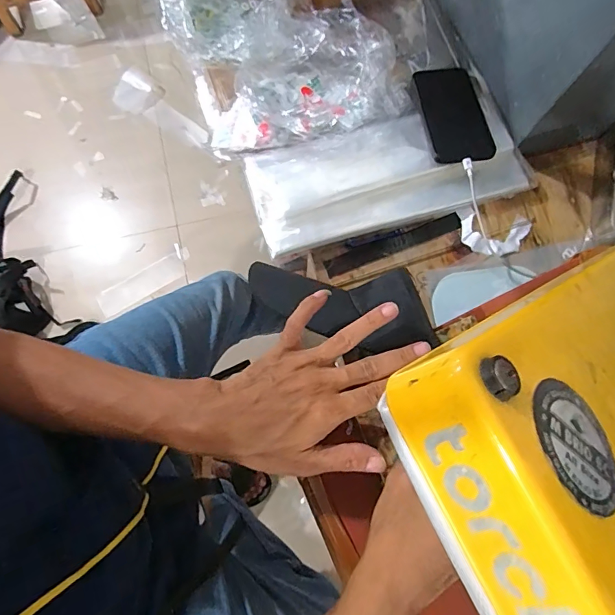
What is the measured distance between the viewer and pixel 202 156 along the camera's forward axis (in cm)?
141.9

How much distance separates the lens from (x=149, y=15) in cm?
150.7

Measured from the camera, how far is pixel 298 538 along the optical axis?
3.830 feet

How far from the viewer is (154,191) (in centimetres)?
144.4

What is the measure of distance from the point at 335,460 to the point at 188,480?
0.284 meters

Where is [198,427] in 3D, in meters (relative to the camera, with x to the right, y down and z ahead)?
(-0.081, 0.089, 0.322)

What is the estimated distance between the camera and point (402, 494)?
1.041 feet

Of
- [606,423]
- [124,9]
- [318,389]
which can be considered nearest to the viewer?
[606,423]

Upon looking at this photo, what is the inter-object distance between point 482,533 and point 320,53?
0.643 m

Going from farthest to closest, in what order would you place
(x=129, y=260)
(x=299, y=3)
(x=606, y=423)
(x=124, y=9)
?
(x=124, y=9), (x=129, y=260), (x=299, y=3), (x=606, y=423)

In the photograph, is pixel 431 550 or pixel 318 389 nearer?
pixel 431 550

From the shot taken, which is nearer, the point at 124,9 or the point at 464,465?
the point at 464,465

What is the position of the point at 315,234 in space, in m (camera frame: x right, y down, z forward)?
(0.010, -0.093, 0.550)

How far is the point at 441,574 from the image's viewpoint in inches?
11.79

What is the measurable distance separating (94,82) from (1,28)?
35.8 cm

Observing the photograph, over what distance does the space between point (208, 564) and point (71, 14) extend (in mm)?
1765

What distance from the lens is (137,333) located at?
24.06 inches

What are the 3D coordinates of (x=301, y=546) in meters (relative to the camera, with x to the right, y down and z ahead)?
(-0.016, 0.636, 1.157)

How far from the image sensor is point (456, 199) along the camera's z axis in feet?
1.865

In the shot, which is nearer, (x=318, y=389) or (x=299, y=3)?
(x=318, y=389)

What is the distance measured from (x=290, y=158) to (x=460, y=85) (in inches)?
10.66

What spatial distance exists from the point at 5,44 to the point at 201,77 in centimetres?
138.5

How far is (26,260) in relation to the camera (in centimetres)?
133.9
